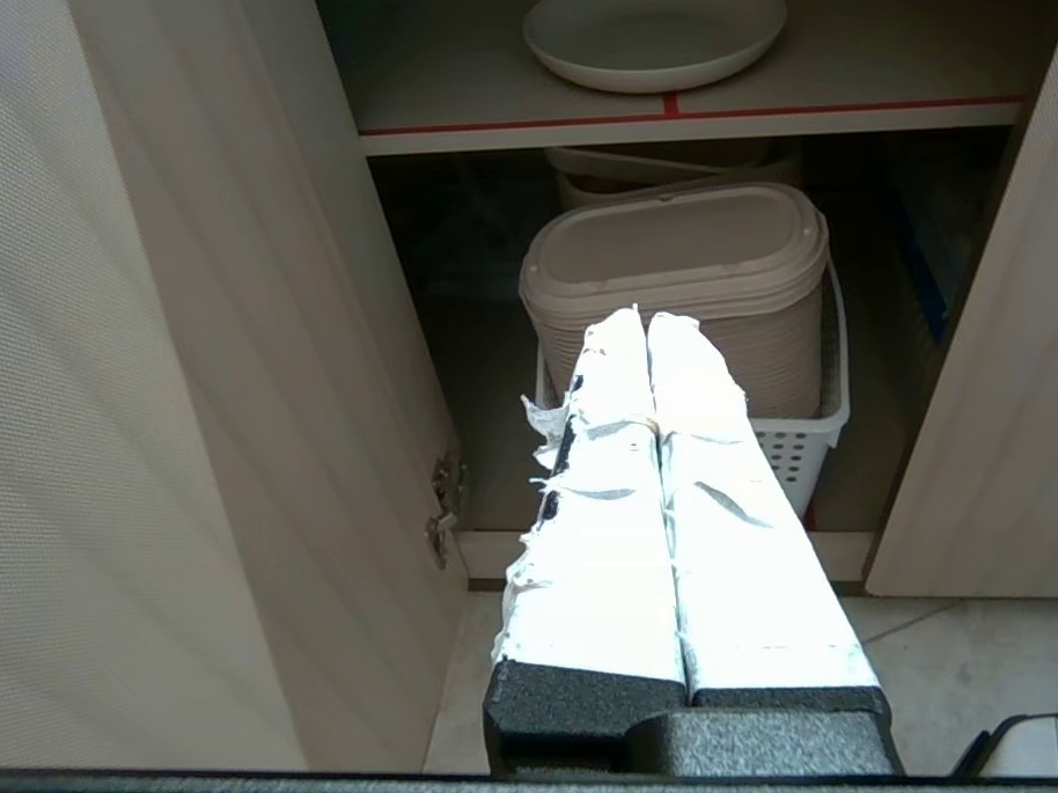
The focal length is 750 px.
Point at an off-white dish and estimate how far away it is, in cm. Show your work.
Position in the image: (651, 30)
Edges: (526, 42), (785, 18)
Apparent span = sqrt((785 - 526)^2 + (42 - 18)^2) = 260 px
Actual span ≈ 19.4 cm
Distance = focal length * actual span / apparent span = 750 * 19.4 / 260 = 56.0 cm
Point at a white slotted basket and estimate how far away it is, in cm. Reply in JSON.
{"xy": [794, 441], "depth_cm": 61.7}
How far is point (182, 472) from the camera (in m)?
0.35
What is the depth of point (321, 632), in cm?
47.6
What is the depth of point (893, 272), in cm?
85.9
